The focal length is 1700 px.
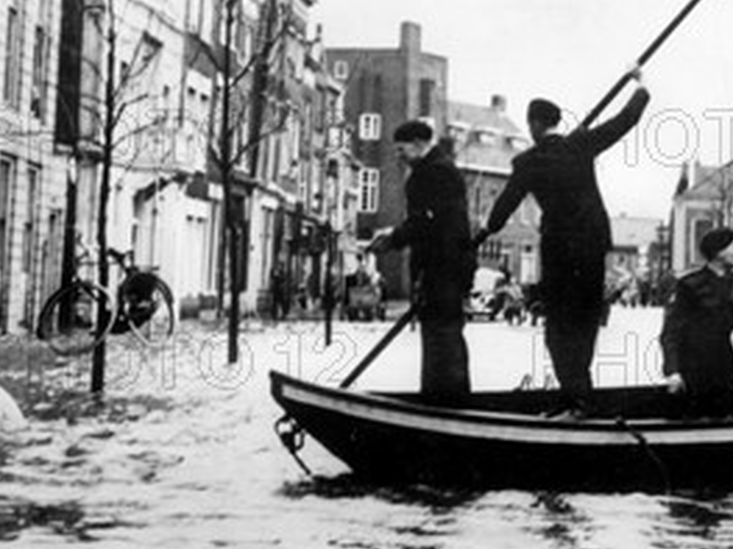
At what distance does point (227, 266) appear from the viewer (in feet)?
179

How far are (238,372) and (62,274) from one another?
13975mm

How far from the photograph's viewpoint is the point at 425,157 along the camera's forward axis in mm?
12298

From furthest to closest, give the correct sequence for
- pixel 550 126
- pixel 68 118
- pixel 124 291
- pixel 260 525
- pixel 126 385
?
pixel 68 118 → pixel 124 291 → pixel 126 385 → pixel 550 126 → pixel 260 525

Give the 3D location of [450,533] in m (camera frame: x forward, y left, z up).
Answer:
(9.70, -0.47, -1.47)

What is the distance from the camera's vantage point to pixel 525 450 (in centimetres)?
1117

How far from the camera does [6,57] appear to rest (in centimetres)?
3260

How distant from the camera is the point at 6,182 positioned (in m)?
33.2

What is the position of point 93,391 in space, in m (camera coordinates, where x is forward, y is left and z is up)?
(17.83, 2.89, -1.24)

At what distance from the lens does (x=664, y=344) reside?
44.2 ft

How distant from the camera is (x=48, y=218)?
36570 mm

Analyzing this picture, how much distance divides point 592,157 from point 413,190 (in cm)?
130

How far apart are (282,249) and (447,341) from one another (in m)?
57.1

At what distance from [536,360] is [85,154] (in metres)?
13.7

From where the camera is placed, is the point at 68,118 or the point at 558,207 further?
the point at 68,118

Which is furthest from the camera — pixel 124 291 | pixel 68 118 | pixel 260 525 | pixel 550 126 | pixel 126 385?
pixel 68 118

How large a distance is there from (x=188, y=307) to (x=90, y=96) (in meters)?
12.8

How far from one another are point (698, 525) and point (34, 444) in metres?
5.04

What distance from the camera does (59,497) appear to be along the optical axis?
10.1 meters

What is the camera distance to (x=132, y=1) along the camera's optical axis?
138 feet

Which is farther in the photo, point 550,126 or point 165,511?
point 550,126

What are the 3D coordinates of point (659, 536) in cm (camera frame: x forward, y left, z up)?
(999, -169, -152)
